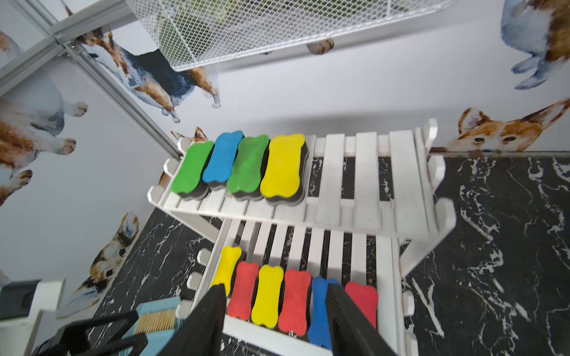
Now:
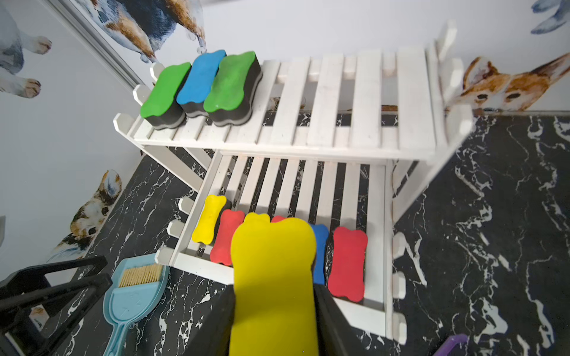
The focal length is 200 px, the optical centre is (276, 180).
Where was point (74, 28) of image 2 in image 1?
[107, 92]
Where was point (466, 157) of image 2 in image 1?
[471, 200]
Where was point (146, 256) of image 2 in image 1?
[162, 301]
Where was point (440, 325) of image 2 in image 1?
out of view
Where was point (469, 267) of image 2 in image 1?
[486, 316]
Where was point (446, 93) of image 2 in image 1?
[433, 181]
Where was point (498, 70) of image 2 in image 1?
[490, 118]
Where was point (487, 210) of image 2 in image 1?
[498, 255]
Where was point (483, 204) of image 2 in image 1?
[492, 248]
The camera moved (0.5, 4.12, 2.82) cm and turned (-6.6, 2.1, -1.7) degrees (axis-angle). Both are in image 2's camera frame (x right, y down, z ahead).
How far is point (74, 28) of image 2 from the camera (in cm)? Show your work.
In image 1: (107, 92)
Lens distortion: small, but non-square pixels can throw off triangulation
Depth ≈ 51.4 cm
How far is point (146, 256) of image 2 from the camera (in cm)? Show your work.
In image 1: (162, 301)
Lens distortion: small, but non-square pixels can throw off triangulation
Depth ≈ 47.2 cm
